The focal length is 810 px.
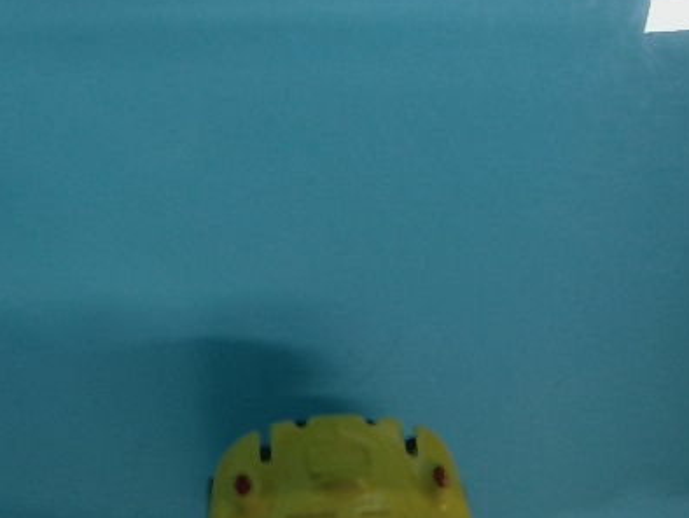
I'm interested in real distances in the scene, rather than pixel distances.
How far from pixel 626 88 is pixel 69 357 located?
0.119m

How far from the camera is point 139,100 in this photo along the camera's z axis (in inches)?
5.58

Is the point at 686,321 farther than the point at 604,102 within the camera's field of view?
Yes

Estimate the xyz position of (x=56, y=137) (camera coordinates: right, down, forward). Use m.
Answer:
(-0.052, -0.022, 0.143)

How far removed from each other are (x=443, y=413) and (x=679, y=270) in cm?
5.5

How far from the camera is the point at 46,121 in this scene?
0.464 ft

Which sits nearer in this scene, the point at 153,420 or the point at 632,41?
the point at 632,41

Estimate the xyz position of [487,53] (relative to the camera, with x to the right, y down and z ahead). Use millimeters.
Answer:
(25, -36, 145)

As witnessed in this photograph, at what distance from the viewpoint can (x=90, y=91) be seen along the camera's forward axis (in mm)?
140

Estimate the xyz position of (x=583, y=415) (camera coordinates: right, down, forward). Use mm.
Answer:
(50, 33, 179)

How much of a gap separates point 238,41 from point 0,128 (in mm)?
46

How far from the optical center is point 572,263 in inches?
6.44

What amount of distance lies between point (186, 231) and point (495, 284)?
6.2 centimetres

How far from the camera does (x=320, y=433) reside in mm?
138

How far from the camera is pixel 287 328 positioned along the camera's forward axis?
0.537 feet

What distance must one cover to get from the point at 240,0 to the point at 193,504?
10.9cm

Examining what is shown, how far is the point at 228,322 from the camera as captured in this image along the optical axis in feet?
0.531

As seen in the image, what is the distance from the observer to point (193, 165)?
0.148 metres

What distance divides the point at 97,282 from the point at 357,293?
0.169ft

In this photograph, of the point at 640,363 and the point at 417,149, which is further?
the point at 640,363

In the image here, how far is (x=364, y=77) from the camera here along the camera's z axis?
5.68 inches
